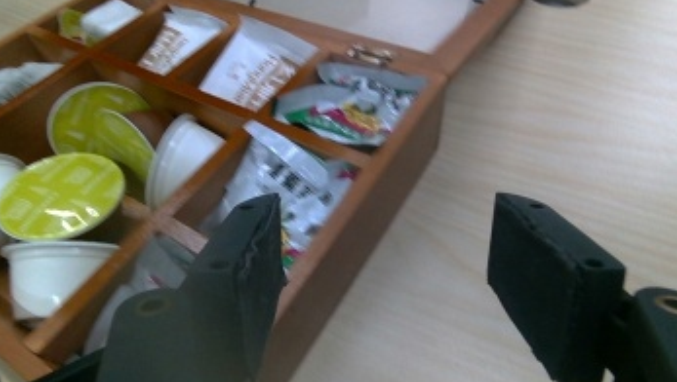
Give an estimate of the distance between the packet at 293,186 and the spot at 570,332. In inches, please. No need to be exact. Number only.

5

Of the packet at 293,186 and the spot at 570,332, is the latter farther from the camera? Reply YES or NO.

NO

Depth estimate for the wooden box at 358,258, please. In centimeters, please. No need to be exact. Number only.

19

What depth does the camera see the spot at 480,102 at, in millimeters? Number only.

264

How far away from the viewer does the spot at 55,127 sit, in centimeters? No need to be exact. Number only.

22

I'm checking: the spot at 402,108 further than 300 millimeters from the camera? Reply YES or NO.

NO

